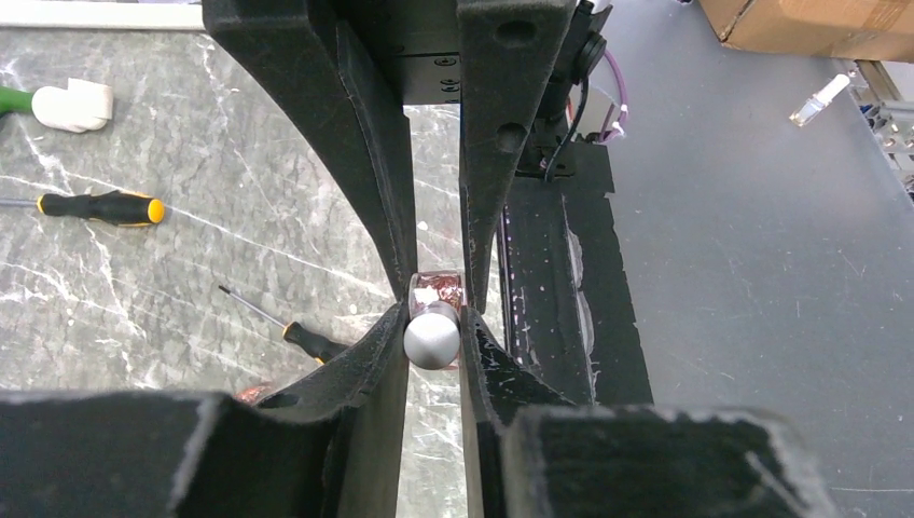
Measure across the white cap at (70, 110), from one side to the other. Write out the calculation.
Real span ≈ 4.9 cm
Edges: (67, 130), (77, 80)
Span in the image = √((77 − 67)² + (130 − 80)²) = 51 px
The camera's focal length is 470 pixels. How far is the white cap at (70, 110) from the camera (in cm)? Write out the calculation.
Distance = focal length × real span / span in the image = 470 × 4.9 / 51 = 45.2 cm
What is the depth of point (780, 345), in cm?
44.3
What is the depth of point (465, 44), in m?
0.091
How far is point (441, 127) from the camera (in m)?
0.517
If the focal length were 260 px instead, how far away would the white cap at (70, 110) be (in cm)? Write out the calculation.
Distance = focal length × real span / span in the image = 260 × 4.9 / 51 = 25.0 cm
